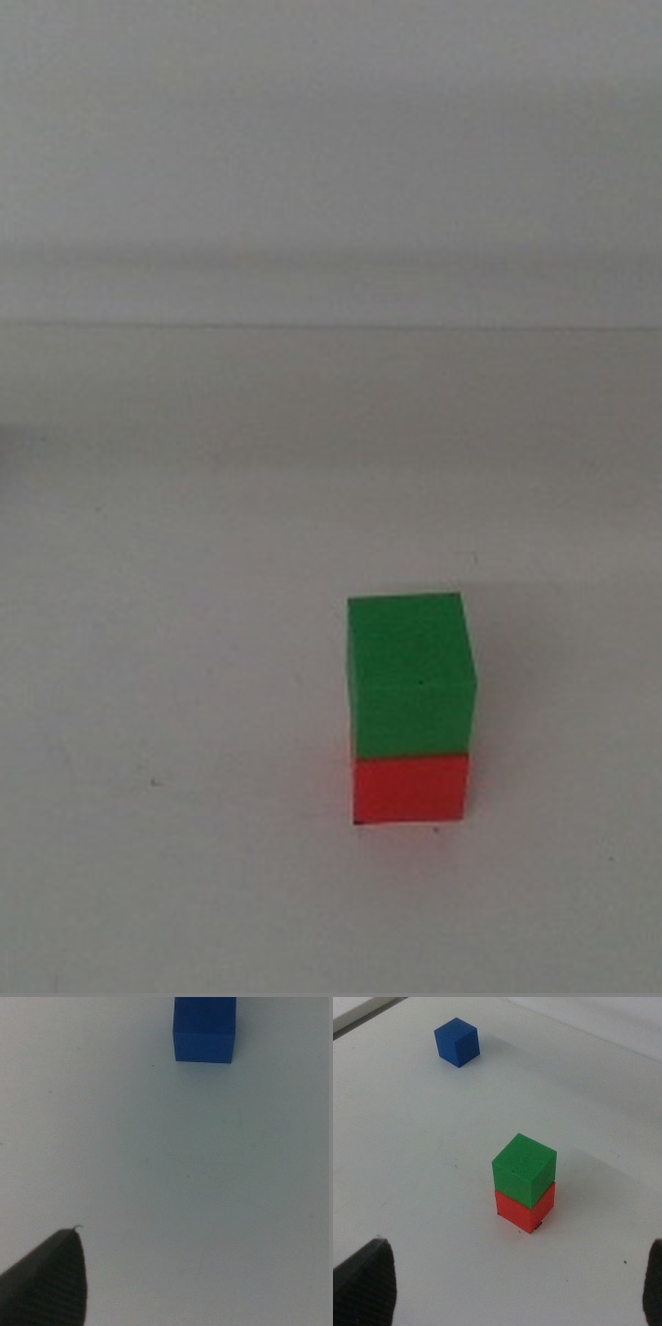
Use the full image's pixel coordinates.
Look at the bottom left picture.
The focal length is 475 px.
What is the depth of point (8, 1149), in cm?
38.6
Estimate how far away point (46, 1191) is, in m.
0.378
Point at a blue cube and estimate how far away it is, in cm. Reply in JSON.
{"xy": [204, 1019], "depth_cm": 37.3}
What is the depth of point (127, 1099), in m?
0.401
